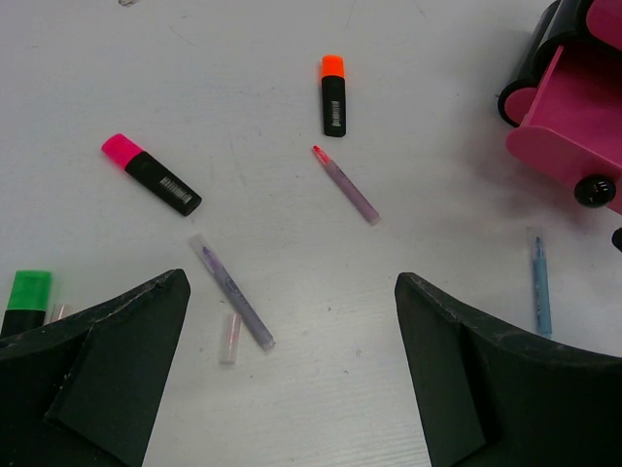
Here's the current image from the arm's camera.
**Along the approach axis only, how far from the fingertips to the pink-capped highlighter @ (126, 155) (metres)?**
0.200 m

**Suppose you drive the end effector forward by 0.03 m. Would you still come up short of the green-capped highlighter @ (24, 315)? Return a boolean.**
True

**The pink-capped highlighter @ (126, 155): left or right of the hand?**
Left

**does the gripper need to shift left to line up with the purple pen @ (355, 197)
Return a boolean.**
False

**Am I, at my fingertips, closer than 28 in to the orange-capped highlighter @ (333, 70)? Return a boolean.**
True

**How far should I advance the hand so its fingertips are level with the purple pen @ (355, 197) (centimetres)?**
19.4 cm

